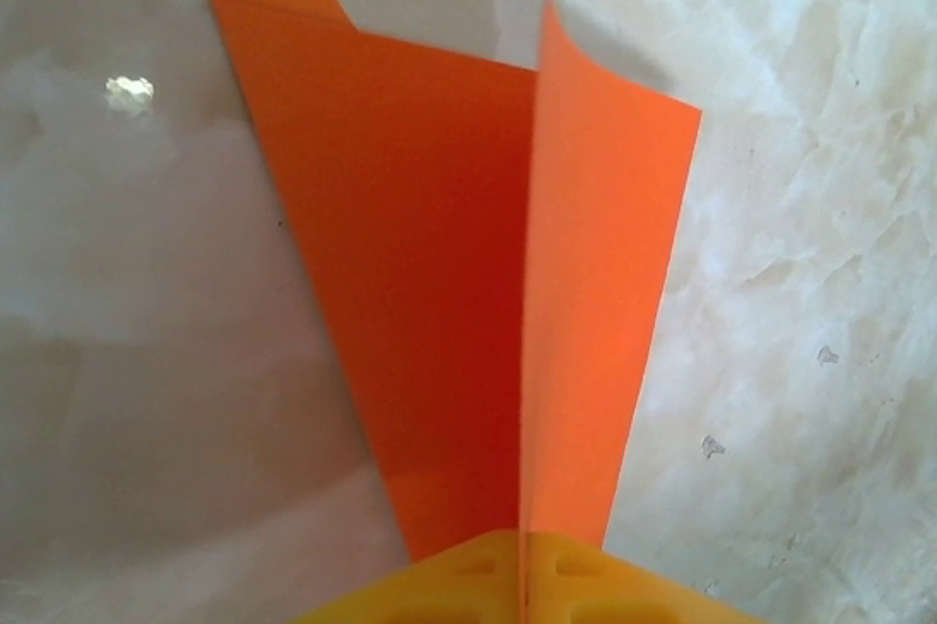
I need the approach-axis distance from the fingertips to the plane at column 448, row 281. Use millimetres. Digits only. Answer: 29
For the fingers to point straight at the plane at column 448, row 281, how much horizontal and vertical travel is needed (millimetres)? Digits only. Positive means right and up. Answer: [-13, 31]
